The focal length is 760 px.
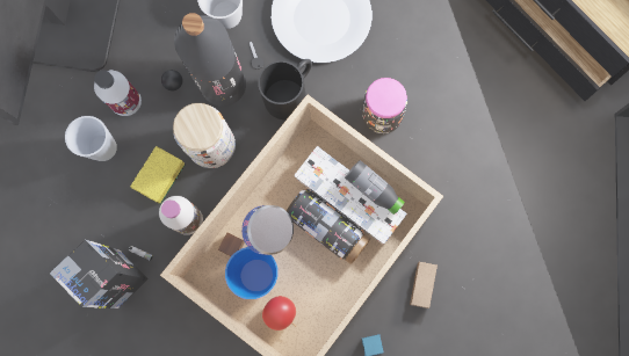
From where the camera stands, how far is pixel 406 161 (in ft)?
4.73

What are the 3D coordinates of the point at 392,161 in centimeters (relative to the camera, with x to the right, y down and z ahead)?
(13.7, -2.8, 132.1)

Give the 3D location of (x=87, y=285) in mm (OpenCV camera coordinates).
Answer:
(-355, 170, 1226)

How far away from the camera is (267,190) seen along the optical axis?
1438mm

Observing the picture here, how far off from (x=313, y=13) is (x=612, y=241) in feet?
4.23

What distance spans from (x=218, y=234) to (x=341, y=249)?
23.8 centimetres

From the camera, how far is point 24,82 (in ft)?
4.43

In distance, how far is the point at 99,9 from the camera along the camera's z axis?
4.945ft

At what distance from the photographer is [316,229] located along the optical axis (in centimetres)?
136.2

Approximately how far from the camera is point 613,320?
2208 millimetres

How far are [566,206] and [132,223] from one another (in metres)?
1.39

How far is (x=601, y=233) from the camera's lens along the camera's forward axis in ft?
7.40

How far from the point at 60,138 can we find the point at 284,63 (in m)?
0.45

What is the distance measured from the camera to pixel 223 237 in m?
1.43
